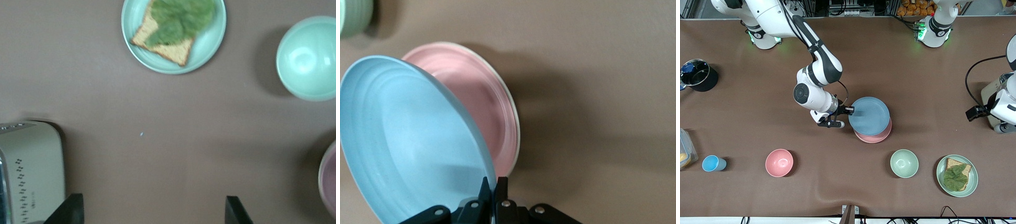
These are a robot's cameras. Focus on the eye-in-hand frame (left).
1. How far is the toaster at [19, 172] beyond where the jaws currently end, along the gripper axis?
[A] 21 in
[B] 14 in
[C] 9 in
C
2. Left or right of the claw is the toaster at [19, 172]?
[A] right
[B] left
B
